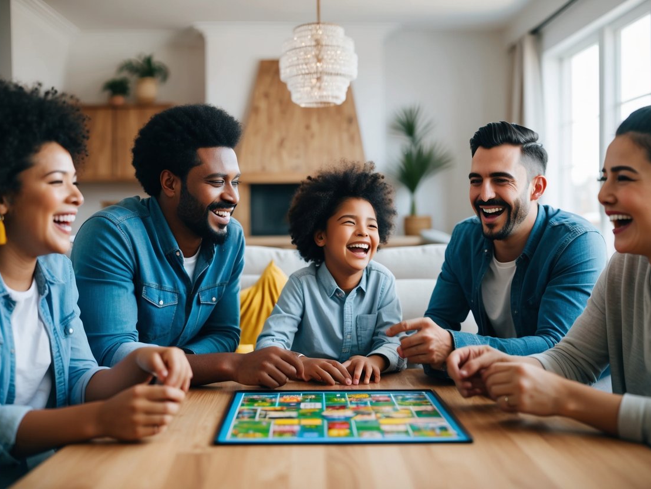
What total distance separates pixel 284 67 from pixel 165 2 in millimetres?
2369

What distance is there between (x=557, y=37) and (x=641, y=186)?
5045mm

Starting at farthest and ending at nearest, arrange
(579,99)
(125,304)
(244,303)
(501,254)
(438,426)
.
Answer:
(579,99), (244,303), (501,254), (125,304), (438,426)

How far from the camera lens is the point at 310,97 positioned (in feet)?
13.5

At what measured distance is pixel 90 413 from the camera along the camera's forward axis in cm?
100

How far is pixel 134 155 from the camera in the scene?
6.61ft

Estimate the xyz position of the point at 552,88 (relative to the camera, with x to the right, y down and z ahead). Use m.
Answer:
(2.31, -1.58, 6.06)

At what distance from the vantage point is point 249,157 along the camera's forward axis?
21.7 feet

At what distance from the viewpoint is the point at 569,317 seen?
1696 millimetres

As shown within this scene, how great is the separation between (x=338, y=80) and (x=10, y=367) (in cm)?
324

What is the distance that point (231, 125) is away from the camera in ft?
6.46

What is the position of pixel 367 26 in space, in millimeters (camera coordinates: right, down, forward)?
(469, -2420, 6634)

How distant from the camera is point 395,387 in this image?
1.36 metres

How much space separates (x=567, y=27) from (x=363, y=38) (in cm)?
222

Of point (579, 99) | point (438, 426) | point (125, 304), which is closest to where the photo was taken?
point (438, 426)

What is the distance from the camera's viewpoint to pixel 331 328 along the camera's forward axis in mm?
1781

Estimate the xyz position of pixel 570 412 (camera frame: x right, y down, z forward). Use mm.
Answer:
(431, 296, 1051)

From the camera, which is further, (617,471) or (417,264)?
(417,264)

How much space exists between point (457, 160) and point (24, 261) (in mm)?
6304

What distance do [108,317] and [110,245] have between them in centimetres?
21

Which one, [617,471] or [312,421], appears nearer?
[617,471]

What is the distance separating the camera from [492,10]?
6119 mm
